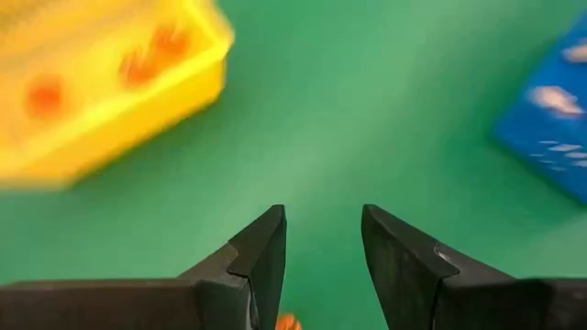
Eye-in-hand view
Tell me whether the jaws would still fall short of the yellow tray @ (148,91) once pushed 14 cm along their axis. no
The yellow tray @ (148,91) - up or down from the tool axis in the wrist image? up
The gripper must shift which way to line up with the yellow tray @ (148,91), left or right? left
